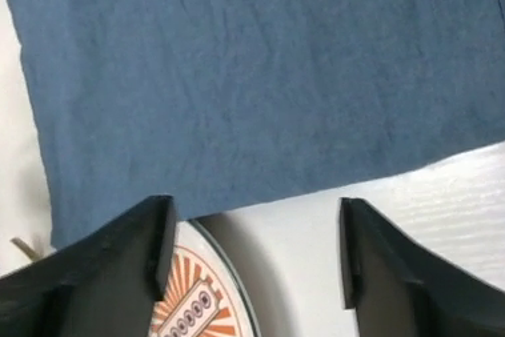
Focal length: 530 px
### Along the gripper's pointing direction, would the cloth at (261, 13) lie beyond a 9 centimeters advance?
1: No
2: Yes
2: Yes

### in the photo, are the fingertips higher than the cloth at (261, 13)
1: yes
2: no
2: no

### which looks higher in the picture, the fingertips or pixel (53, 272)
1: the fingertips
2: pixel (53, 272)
1: the fingertips

